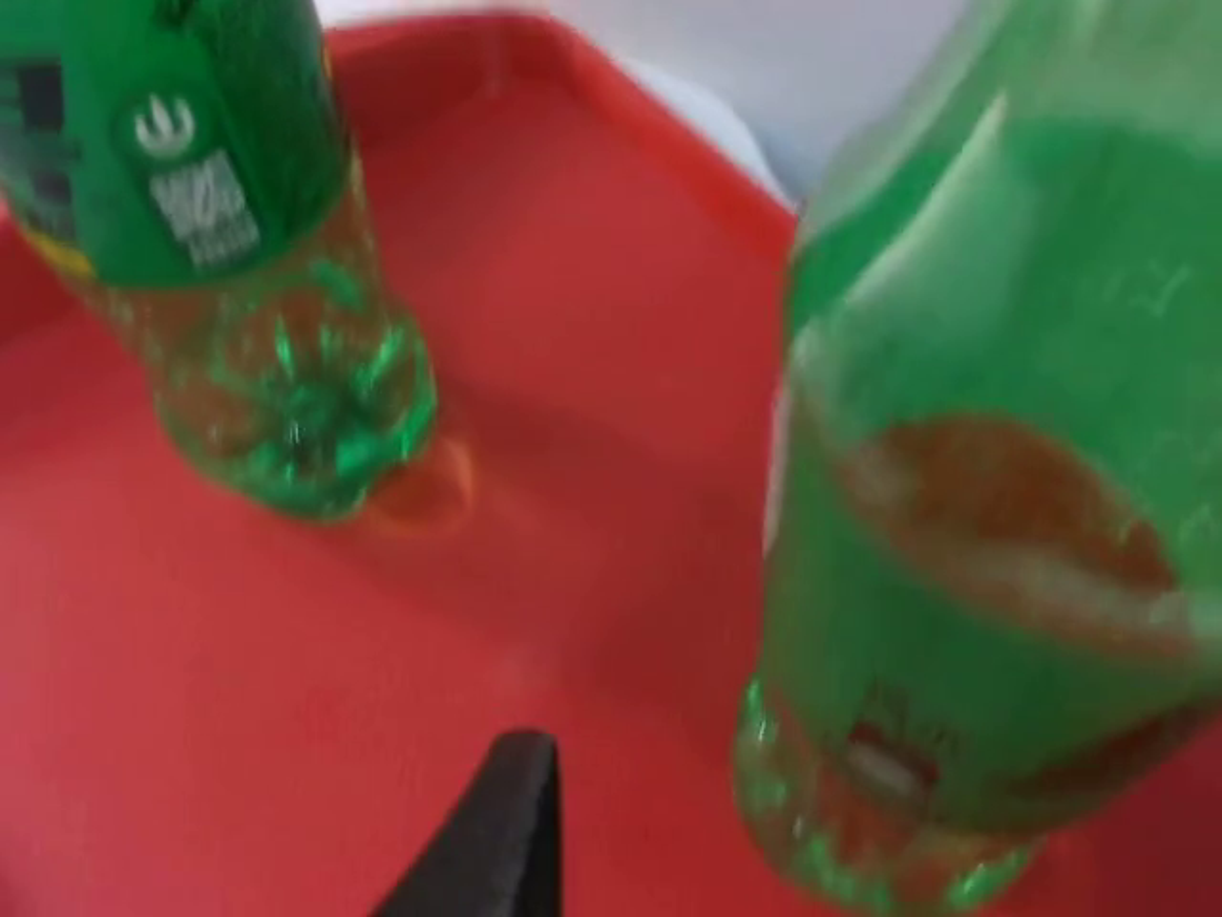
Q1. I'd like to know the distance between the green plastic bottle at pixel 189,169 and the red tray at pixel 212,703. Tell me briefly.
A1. ~5.1 inches

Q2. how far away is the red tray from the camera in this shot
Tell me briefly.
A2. Close to 10.2 inches.

